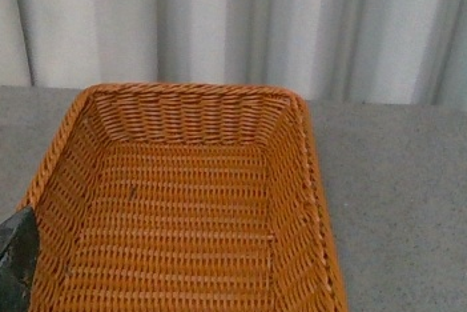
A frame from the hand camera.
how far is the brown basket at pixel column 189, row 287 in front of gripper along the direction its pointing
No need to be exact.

I'd say 21 centimetres.

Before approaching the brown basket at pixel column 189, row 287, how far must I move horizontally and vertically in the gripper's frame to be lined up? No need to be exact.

Go 2 centimetres to the left and 26 centimetres down.

